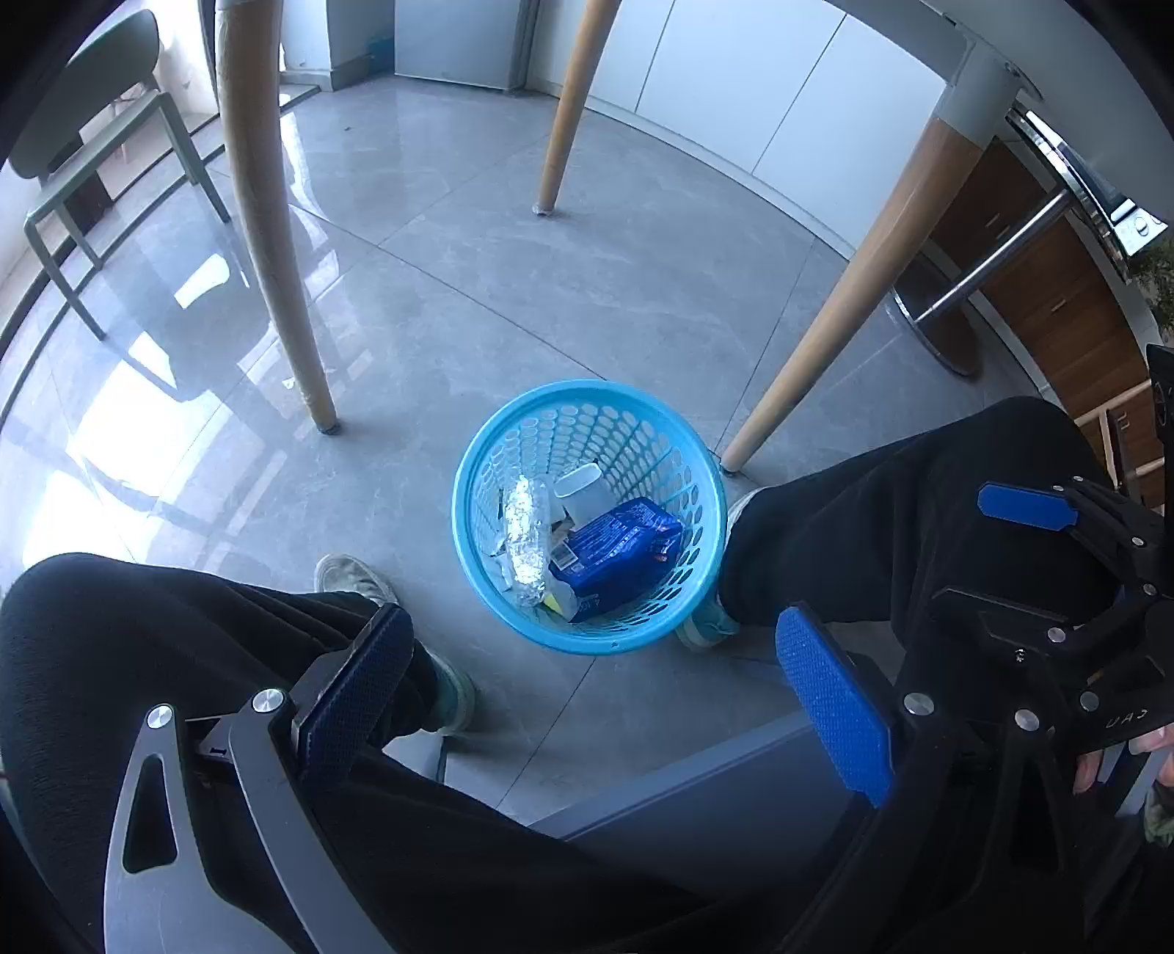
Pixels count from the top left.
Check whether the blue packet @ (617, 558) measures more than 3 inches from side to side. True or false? true
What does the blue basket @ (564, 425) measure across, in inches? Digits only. 10.2
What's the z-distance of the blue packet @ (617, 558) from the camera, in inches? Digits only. 18.1
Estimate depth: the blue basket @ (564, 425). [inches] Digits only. 19.7
